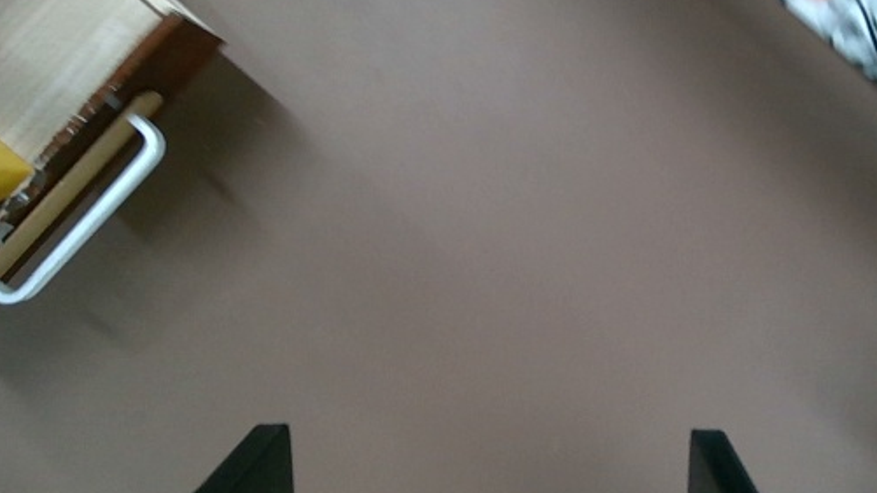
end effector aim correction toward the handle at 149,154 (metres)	left: 0.276, up: 0.054
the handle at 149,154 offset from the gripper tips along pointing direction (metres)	0.345
